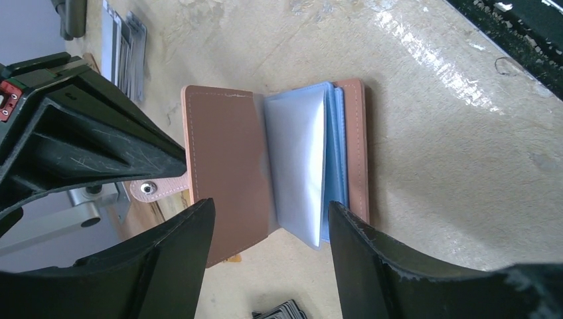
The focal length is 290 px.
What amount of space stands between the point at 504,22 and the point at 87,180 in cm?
22.8

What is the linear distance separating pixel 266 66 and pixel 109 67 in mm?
252

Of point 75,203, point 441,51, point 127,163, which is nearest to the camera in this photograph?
point 441,51

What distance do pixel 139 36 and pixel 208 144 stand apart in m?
0.258

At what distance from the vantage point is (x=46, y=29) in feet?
1.960

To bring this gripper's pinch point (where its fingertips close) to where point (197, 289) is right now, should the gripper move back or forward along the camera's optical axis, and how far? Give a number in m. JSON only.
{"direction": "back", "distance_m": 0.031}

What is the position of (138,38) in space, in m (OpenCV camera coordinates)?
(-0.176, -0.146, 0.336)

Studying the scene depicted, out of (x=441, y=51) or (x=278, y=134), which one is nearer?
(x=441, y=51)

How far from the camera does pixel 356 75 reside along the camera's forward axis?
16.4 cm

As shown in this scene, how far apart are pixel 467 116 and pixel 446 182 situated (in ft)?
0.109

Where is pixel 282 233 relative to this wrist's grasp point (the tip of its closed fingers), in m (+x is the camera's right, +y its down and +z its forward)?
(0.005, 0.035, 0.088)

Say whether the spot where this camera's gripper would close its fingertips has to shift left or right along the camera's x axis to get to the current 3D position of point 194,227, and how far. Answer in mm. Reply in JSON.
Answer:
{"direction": "left", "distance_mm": 28}

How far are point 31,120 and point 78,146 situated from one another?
2.4 cm

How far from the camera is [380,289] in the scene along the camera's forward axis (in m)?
0.069

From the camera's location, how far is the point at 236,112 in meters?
0.176

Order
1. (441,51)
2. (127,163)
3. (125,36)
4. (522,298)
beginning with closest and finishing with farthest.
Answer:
(522,298) → (441,51) → (127,163) → (125,36)

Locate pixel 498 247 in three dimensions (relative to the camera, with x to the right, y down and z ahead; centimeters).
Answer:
(9.9, 4.0, 13.1)

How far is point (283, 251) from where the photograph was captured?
0.240 meters

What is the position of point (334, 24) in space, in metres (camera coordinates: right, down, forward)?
(0.029, -0.081, 0.167)

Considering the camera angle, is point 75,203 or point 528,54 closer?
point 528,54

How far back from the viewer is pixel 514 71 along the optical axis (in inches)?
4.55

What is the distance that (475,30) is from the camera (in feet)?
0.399

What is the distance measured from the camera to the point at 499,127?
12.2cm

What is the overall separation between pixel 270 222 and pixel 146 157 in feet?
0.301

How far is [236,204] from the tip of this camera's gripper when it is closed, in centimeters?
3.6

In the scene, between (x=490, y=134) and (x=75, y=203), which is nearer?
(x=490, y=134)

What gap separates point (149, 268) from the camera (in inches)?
2.98
